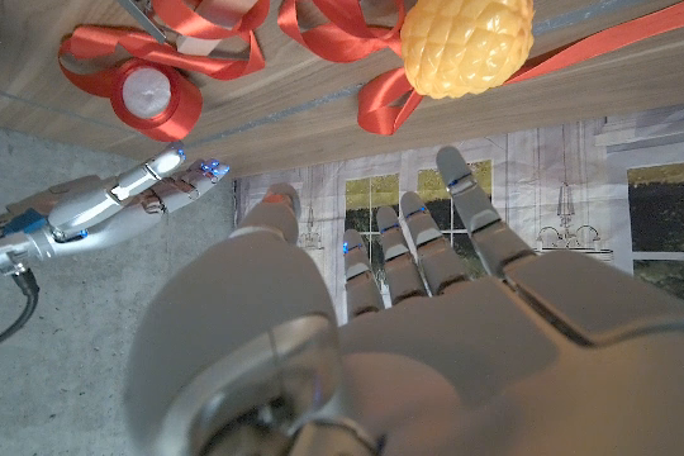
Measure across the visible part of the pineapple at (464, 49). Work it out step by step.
Physical span ≈ 9.6 cm
Opposite edges: (402, 49), (530, 49)
Apparent span = 530 - 402 = 128 px
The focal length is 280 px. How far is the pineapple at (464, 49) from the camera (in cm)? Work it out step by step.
Distance from the camera = focal length · physical span / apparent span = 280 · 9.6 / 128 = 21.0 cm
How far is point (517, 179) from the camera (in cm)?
51.7
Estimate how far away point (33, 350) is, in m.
0.629
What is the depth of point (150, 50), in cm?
31.5
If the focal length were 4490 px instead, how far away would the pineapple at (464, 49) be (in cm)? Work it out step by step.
Distance from the camera = focal length · physical span / apparent span = 4490 · 9.6 / 128 = 336.8 cm
